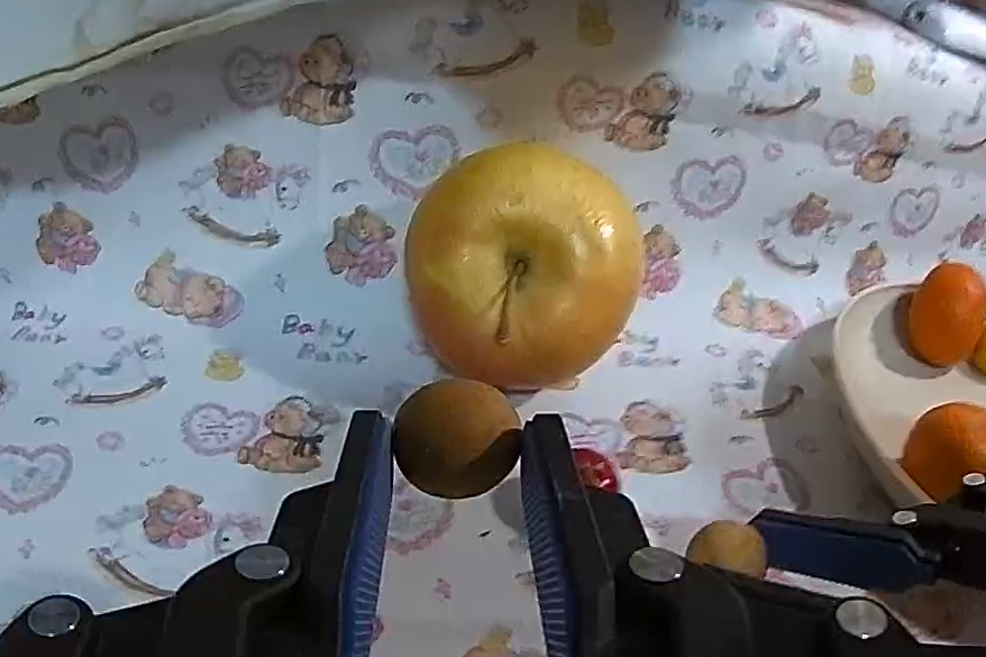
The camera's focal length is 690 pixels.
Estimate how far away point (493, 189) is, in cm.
23.2
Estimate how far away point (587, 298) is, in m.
0.230
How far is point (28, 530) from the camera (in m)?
0.182
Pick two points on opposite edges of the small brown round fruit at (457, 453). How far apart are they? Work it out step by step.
True size ≈ 2.3 cm
Edges: (457, 377), (457, 500)
Size in pixels = 500 - 377 = 123 px
